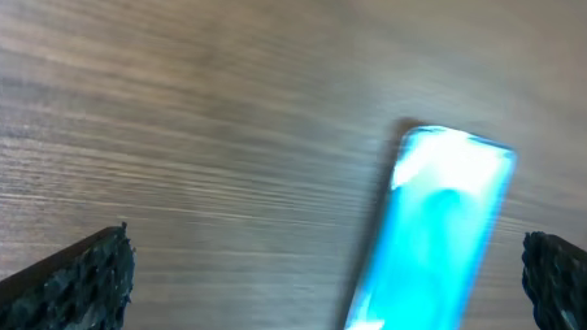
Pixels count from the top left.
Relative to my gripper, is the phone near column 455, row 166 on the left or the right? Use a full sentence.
Measured against the claw, the phone near column 455, row 166 lies right.
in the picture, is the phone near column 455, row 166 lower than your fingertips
No.
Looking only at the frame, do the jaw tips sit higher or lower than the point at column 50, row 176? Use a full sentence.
The jaw tips are lower in the frame.
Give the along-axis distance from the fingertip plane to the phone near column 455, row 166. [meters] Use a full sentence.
In the gripper's forward direction, the gap from the tips to the phone near column 455, row 166 measures 0.092 m.
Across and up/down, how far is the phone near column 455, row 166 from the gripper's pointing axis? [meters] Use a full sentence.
The sideways and vertical offset from the gripper's axis to the phone near column 455, row 166 is 0.056 m to the right and 0.040 m down.
